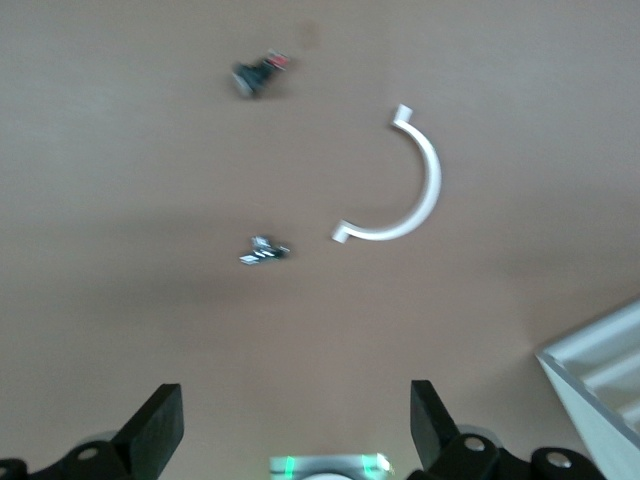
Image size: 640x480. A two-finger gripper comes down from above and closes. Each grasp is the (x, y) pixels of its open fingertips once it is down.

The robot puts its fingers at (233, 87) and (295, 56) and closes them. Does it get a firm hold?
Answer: Yes

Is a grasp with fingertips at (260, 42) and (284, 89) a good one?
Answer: Yes

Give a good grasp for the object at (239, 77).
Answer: [[245, 54], [267, 103]]

